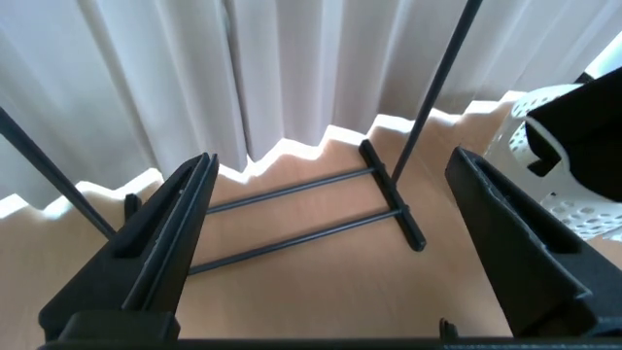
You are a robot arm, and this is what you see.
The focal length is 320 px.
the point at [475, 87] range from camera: 1103 mm
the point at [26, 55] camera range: 589 mm
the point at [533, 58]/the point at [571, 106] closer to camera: the point at [571, 106]
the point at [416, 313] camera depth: 802 mm
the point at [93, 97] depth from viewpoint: 708 mm
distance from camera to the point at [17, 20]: 547 mm
